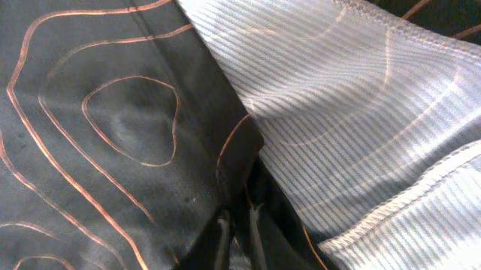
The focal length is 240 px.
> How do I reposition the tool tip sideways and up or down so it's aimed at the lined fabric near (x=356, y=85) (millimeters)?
42 millimeters to the right, then 51 millimeters up
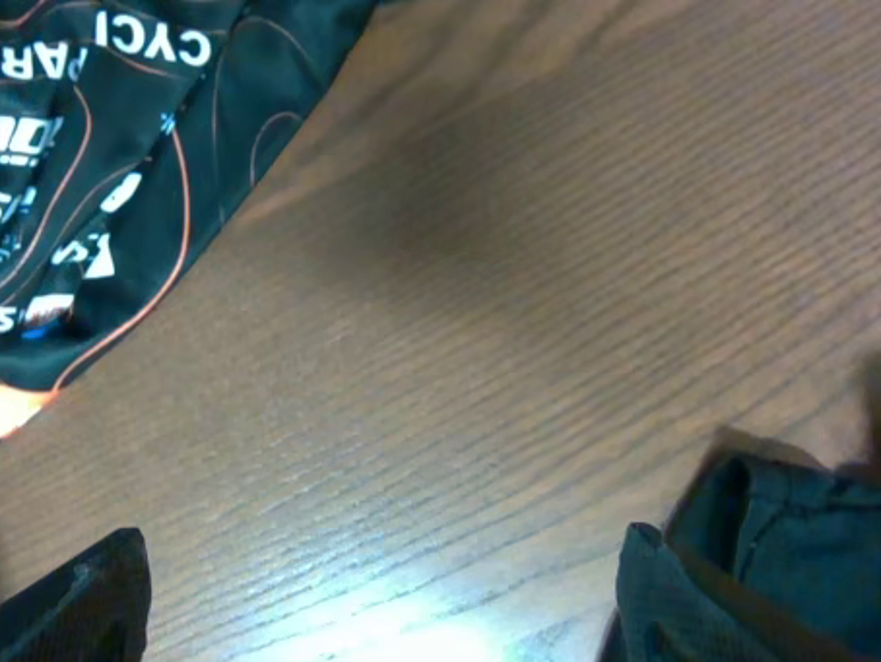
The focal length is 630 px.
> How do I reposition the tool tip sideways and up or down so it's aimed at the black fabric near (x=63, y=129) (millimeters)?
122 millimeters to the left, then 48 millimeters up
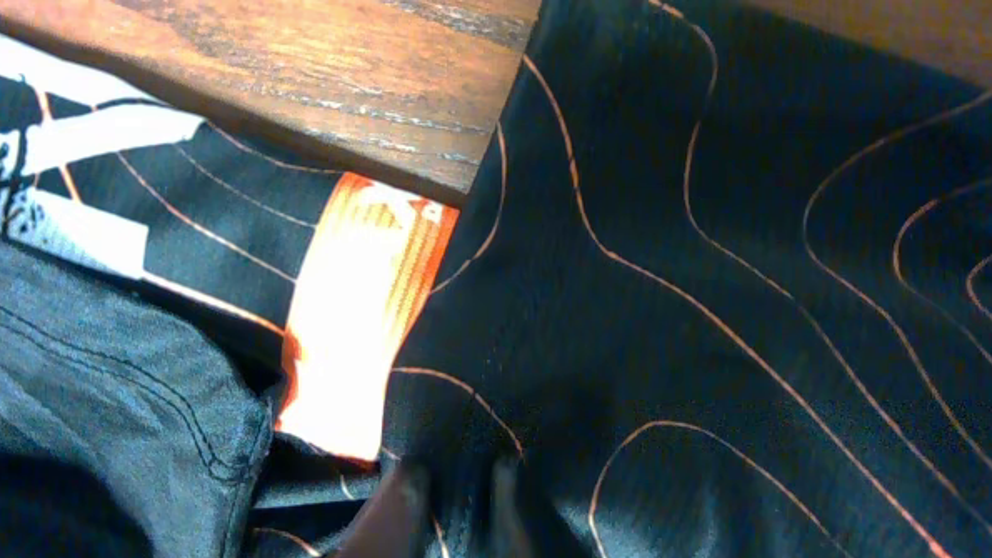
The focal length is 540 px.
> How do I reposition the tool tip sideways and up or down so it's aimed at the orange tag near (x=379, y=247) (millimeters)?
15 millimeters to the left, then 37 millimeters up
